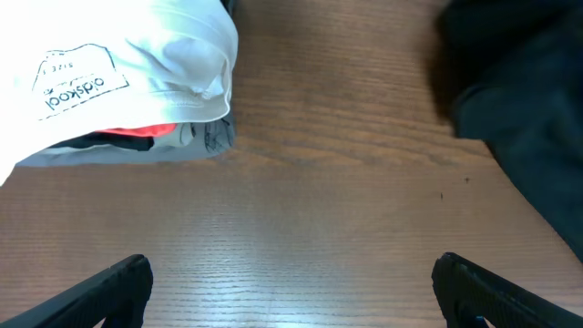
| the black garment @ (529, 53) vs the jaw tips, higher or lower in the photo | higher |
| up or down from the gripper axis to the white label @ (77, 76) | up |
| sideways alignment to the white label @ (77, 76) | 13.0 centimeters to the left |
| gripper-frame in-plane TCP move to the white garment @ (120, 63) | 10.7 centimeters to the left, 4.8 centimeters up |
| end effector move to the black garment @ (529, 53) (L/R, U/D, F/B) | 21.7 centimeters to the right, 4.5 centimeters up, 21.7 centimeters forward |
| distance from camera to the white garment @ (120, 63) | 18.2 centimeters |
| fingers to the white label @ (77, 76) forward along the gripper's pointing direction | 11.2 centimeters |
